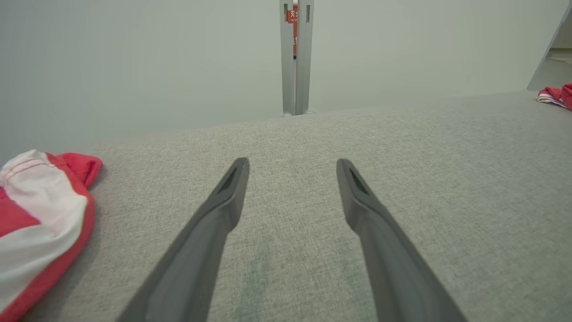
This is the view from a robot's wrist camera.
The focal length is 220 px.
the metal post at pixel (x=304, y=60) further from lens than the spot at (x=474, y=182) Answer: Yes.
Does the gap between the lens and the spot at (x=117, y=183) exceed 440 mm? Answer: No.
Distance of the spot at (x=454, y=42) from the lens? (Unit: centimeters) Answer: 64.5 cm.
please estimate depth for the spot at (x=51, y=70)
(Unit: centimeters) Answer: 42.7 cm.
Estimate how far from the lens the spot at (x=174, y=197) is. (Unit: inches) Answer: 6.6 in.
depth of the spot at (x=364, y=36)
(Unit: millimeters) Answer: 567 mm.
